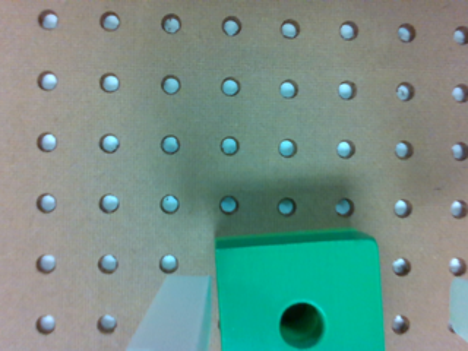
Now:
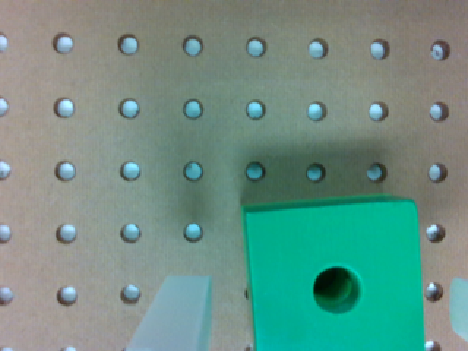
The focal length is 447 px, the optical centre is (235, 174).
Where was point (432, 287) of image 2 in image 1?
[399, 319]
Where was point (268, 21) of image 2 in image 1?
[242, 63]
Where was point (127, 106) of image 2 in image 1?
[108, 140]
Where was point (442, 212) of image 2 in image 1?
[408, 247]
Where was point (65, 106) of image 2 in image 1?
[47, 141]
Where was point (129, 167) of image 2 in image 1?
[108, 199]
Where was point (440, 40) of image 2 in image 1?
[405, 81]
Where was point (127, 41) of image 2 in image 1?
[108, 80]
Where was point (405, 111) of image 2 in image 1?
[372, 149]
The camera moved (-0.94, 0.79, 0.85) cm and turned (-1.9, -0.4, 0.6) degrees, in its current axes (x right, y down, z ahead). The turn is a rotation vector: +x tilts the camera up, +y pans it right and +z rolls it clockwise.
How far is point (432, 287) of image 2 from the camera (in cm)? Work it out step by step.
In image 1: (399, 319)
Lens distortion: small
Without the rotation = (399, 319) rotated by (1.9, 0.4, -0.6) degrees = (402, 301)
Shift in x = 402 - 432 = -30 px
Pixels from centre = 402 - 235 = 167 px
Depth = (focal length · move right - pixels from centre · move ahead) / shift = (447 · (-0.94) - 167 · 0.85) / (-30) = (-420.18 - 141.95) / (-30) = -562.13 / (-30) = 18.7 cm
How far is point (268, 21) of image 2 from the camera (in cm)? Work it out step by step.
In image 1: (242, 63)
Lens distortion: small
Without the rotation = (242, 63) rotated by (1.9, 0.4, -0.6) degrees = (244, 47)
Shift in y = 47 - 21 = 26 px
Pixels from centre = 47 - 174 = -127 px
Depth = (focal length · move down - pixels from centre · move ahead) / shift = (447 · 0.79 - (-127) · 0.85) / 26 = (353.13 - (-107.95)) / 26 = 461.08 / 26 = 17.7 cm
